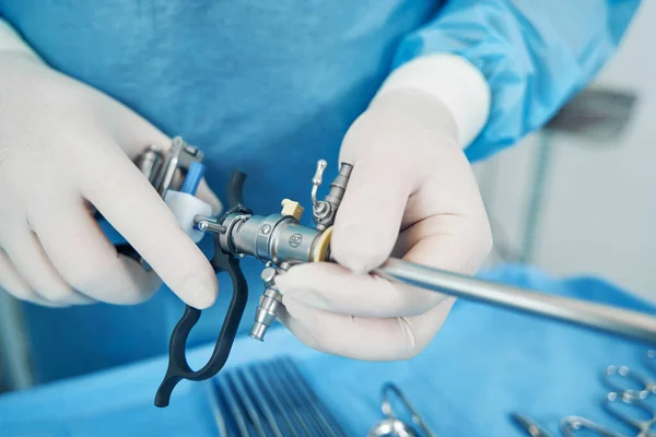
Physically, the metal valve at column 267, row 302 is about 3.5 centimetres in length.
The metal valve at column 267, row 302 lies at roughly 31.1 centimetres from the camera.
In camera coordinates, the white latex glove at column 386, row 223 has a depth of 31.1 centimetres.
